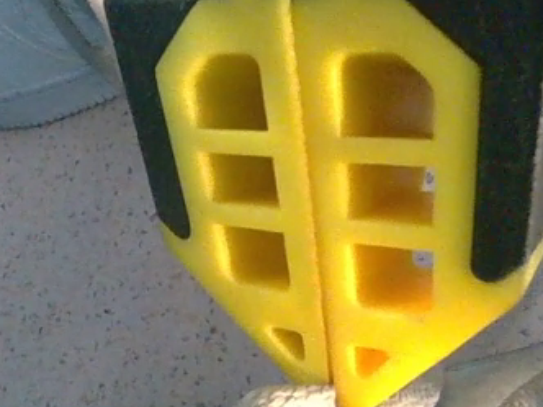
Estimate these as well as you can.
The z-distance from the camera to pixel (421, 362) is 9 centimeters.
Pixel (249, 280) has a depth from the camera of 9 centimeters.
Pixel (278, 398) appears at a camera distance of 9 centimeters.
The camera is separated from pixel (466, 247) by 8 centimeters.
The depth of pixel (357, 360) is 9 centimeters.
Pixel (466, 247) lies at a distance from pixel (249, 280) of about 3 centimeters.
Along the camera's viewing axis, pixel (278, 18) is 7 centimeters out.
